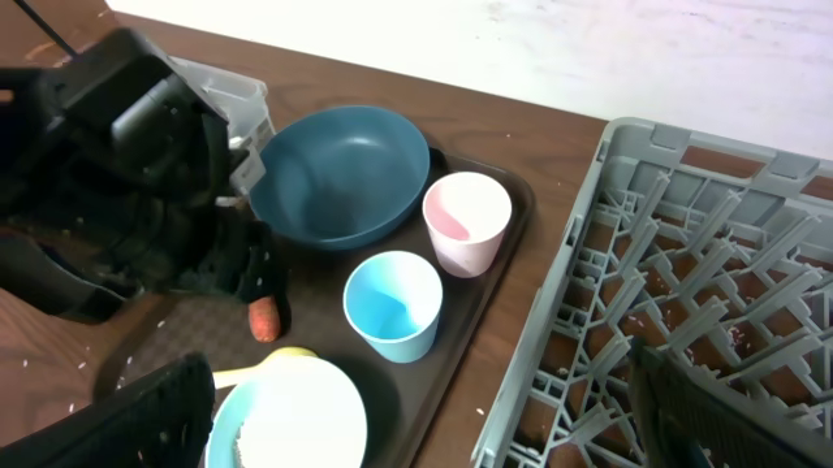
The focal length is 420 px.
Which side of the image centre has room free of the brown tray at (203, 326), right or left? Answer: Right
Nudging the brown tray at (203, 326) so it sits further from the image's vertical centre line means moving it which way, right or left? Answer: Left
